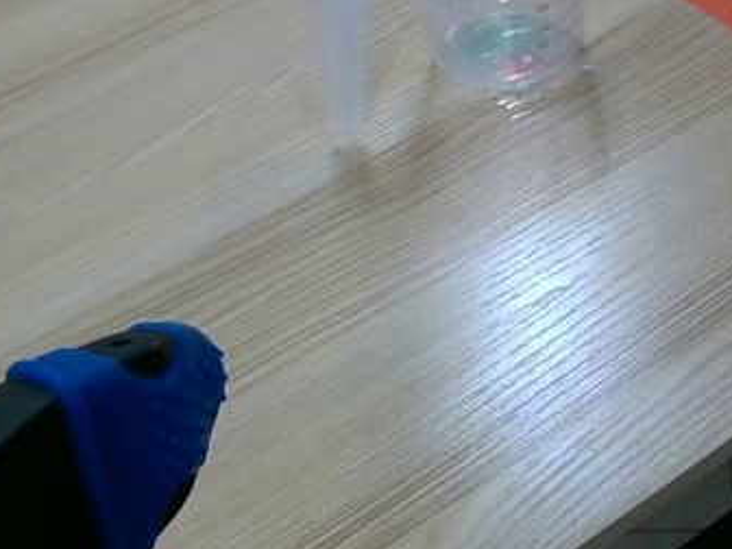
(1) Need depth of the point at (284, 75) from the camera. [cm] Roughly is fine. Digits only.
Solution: 45
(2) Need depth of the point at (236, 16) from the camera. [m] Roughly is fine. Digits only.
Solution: 0.49
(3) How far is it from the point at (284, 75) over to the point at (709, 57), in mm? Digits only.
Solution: 209
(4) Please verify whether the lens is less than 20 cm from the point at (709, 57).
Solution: No.
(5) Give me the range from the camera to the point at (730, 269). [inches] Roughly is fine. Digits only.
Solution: 12
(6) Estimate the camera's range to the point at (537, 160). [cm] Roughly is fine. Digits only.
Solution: 37
